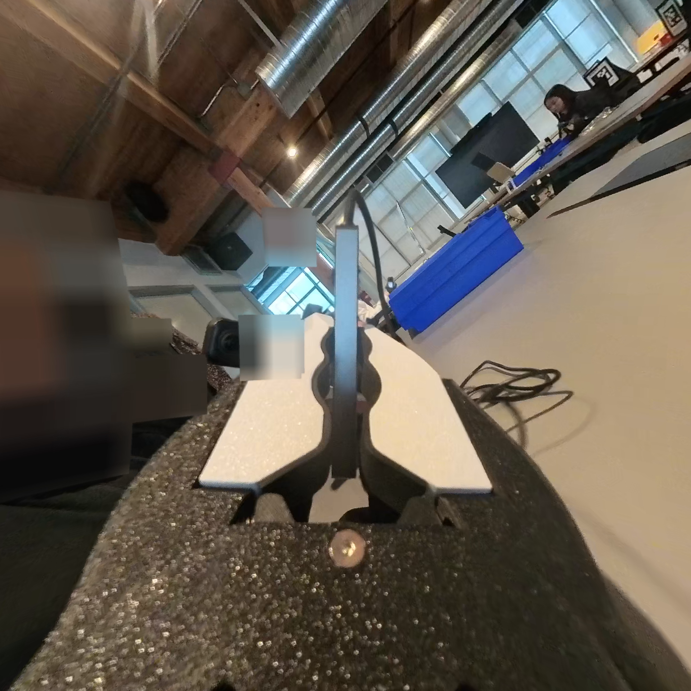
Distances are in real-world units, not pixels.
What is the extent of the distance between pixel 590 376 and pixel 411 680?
22.0cm

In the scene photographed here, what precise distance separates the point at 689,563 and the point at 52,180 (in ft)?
12.238

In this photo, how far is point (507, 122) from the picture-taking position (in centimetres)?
472.0

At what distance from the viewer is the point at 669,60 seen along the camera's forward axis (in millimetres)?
3642

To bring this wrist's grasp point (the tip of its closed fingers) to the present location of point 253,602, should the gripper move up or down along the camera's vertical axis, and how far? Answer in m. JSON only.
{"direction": "down", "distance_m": 0.048}

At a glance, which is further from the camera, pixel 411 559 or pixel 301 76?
pixel 301 76

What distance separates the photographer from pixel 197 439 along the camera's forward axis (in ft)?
0.233

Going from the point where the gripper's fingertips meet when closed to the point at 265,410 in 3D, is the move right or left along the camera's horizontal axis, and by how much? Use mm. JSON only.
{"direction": "left", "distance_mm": 21}

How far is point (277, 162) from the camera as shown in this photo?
4.316 metres

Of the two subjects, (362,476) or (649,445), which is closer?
(362,476)

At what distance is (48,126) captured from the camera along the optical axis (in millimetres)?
2120

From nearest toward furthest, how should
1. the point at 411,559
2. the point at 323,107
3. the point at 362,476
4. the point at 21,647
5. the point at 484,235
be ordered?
the point at 411,559 < the point at 362,476 < the point at 21,647 < the point at 484,235 < the point at 323,107

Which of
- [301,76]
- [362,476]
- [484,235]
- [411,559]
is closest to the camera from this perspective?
[411,559]

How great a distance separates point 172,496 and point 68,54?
2803mm

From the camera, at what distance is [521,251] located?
575 millimetres

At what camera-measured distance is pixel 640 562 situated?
0.346 ft

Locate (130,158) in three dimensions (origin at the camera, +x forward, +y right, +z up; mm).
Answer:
(2763, -2053, 1785)

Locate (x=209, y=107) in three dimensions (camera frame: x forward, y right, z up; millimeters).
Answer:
(2971, -1388, 2436)

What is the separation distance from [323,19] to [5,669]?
330.3 centimetres

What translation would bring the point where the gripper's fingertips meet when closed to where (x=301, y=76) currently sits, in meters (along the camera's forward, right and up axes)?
(2.221, -0.356, 2.180)

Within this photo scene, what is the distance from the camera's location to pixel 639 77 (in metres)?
3.769

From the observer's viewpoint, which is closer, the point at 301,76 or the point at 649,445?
the point at 649,445

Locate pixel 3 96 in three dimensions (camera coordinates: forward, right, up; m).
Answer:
(1.845, -2.175, 1.581)

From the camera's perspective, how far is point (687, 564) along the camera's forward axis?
9.7 cm

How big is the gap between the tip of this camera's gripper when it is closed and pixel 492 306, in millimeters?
374

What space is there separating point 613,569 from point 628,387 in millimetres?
103

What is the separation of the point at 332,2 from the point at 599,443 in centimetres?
325.2
